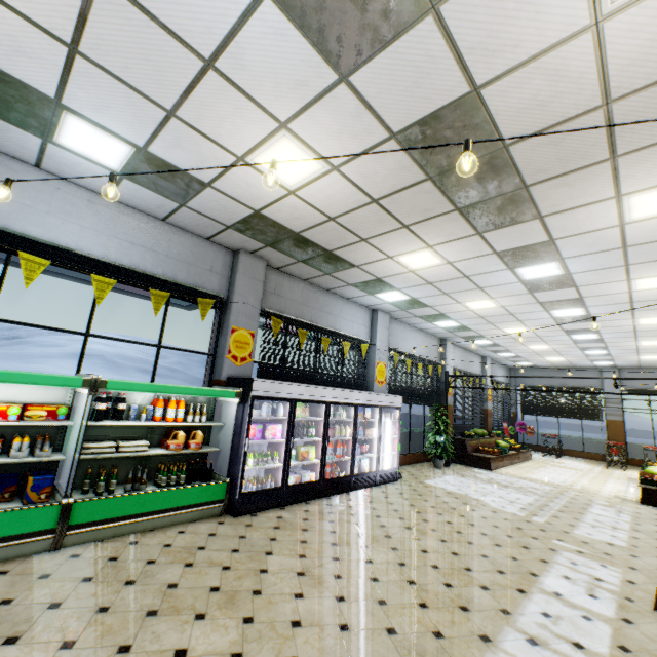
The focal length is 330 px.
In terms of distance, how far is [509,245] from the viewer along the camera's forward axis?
5.90 metres

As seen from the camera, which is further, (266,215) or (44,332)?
(44,332)

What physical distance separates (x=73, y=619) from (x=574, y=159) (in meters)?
6.84

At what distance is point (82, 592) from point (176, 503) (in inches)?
65.8

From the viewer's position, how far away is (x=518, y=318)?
33.9 feet

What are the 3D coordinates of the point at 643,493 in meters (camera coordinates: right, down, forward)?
(8.42, 4.41, 8.79)

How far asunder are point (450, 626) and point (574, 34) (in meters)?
5.29

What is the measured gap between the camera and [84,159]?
15.0 feet

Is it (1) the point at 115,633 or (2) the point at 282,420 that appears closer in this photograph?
(1) the point at 115,633

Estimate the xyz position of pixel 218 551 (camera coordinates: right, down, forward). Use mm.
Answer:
(-1430, 2894, 4258)

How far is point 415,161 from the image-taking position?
4.07 meters

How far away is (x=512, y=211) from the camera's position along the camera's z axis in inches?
193

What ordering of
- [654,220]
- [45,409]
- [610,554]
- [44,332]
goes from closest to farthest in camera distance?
1. [45,409]
2. [654,220]
3. [610,554]
4. [44,332]

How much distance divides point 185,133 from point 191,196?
139 cm

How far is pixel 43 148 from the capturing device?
441cm

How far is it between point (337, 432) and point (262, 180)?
216 inches

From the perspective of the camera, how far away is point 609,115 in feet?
10.6

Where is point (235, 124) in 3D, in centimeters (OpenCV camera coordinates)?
(-106, -232, 374)

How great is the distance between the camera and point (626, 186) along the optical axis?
4172 millimetres

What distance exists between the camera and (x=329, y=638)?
2.90 m

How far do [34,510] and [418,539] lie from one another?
16.9 ft

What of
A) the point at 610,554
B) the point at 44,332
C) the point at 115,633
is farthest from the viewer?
the point at 44,332

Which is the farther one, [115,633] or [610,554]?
[610,554]
